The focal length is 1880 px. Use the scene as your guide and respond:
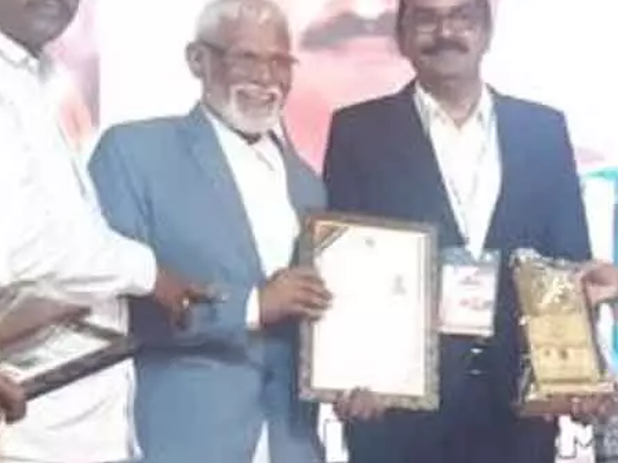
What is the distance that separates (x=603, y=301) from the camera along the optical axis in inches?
146

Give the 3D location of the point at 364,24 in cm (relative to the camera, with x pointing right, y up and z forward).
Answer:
(13, 49, 447)

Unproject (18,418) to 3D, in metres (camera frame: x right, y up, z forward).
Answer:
(-0.32, -0.20, 2.06)

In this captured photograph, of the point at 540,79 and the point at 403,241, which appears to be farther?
the point at 540,79

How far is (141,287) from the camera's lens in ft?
10.8

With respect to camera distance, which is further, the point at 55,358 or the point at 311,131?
the point at 311,131

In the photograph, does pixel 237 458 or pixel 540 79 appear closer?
pixel 237 458

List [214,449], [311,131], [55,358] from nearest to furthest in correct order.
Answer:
[55,358], [214,449], [311,131]

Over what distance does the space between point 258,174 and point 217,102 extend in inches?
6.4

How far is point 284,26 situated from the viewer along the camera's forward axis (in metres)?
3.79

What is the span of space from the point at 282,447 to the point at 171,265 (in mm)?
403

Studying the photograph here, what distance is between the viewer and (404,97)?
12.5 ft

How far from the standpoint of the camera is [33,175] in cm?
312

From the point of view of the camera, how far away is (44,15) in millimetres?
3433

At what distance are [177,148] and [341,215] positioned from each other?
0.34 metres

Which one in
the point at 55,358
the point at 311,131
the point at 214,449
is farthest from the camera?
the point at 311,131

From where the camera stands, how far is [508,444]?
3675mm

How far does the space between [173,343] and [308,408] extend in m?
0.29

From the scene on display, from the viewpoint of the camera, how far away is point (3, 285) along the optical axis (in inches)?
90.4

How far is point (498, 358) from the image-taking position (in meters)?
3.70

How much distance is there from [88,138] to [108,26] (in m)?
0.27

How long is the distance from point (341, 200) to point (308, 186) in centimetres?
8

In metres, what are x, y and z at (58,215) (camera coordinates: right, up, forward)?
(-0.42, 0.03, 3.14)
